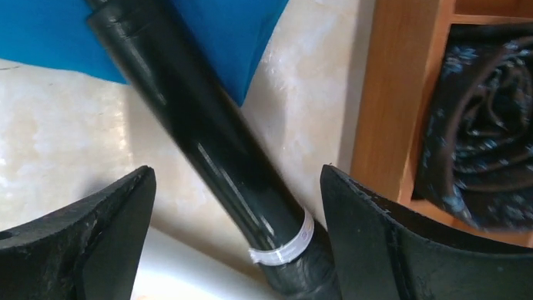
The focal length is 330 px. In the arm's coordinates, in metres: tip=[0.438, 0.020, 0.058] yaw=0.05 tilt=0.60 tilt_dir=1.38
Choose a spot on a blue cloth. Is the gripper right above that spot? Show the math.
Blue cloth: pixel (5, 10)
Going straight down, the gripper lands at: (237, 172)
Gap right in the image ≈ -0.090 m
Gap up in the image ≈ 0.068 m
Image right, in the arm's axes = (cos(yaw), sin(yaw)) = (cos(0.05), sin(0.05)) = (0.999, 0.050)
Image up, in the arm's axes = (-sin(yaw), cos(yaw)) = (-0.050, 0.999)
Move = gap right × image right + gap up × image up = -0.090 × (0.999, 0.050) + 0.068 × (-0.050, 0.999) = (-0.093, 0.063) m
Goal = tip + move = (0.438, 0.020) + (-0.093, 0.063) = (0.345, 0.083) m
Length of the move = √((-0.093)² + 0.063²) = 0.112 m
Lined up (within 0.02 m)? 0.112 ≥ 0.02, so no
